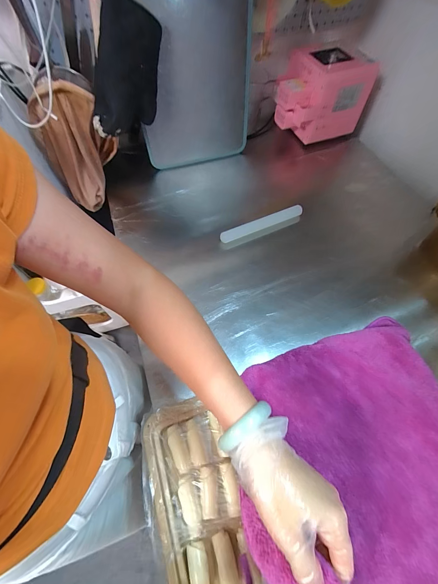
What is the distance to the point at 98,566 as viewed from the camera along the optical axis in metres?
1.021

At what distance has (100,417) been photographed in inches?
13.29

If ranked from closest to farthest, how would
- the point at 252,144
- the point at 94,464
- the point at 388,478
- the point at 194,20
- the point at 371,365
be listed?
the point at 94,464 < the point at 388,478 < the point at 371,365 < the point at 194,20 < the point at 252,144

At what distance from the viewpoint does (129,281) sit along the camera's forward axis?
0.270 metres

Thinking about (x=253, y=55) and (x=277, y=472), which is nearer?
(x=277, y=472)

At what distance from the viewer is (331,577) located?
0.679 feet

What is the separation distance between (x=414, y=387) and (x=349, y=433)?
14.1 centimetres

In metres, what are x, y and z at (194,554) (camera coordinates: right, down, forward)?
(-0.034, 0.358, 0.357)

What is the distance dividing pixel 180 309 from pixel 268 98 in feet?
2.647

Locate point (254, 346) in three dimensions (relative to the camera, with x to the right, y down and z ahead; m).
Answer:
(0.069, 0.107, 0.515)

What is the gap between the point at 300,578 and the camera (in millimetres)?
196

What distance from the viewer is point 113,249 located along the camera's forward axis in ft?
0.852

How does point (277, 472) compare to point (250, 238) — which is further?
point (250, 238)

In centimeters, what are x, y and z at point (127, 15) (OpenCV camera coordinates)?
(-16.3, -49.7, 46.9)

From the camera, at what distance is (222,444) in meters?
0.237

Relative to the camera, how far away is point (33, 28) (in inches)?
20.40

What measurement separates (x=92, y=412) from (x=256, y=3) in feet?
2.687

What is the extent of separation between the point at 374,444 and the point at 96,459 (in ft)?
1.306

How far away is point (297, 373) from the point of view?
0.453 meters

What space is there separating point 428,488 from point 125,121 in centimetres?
91.8

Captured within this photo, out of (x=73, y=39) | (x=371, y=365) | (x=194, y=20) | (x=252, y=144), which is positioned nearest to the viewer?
(x=371, y=365)

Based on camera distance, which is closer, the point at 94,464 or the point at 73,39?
the point at 94,464

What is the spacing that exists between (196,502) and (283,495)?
23.7 cm
